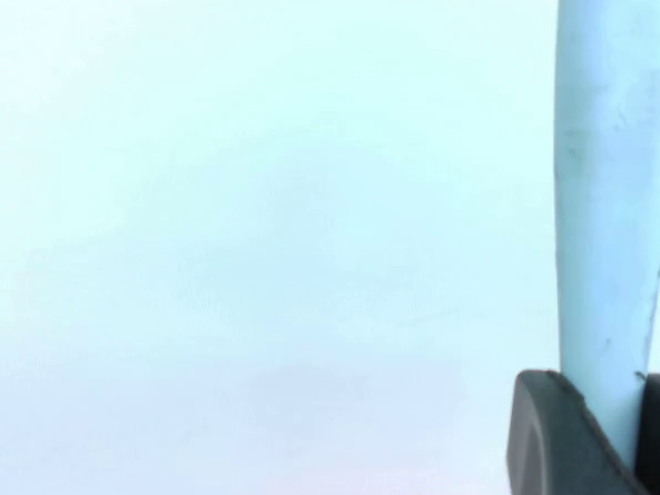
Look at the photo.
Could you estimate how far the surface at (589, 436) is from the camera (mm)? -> 88 millimeters.
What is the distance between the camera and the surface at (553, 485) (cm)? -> 7.7 centimeters.
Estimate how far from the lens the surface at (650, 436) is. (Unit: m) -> 0.104 meters.
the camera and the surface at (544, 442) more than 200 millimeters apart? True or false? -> False.
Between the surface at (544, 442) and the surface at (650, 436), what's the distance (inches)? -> 1.1 inches.
